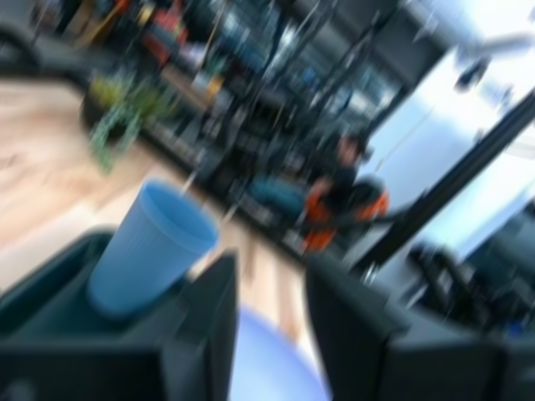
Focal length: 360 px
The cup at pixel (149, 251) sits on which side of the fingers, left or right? left
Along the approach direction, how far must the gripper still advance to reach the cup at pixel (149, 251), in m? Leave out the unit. 0.157
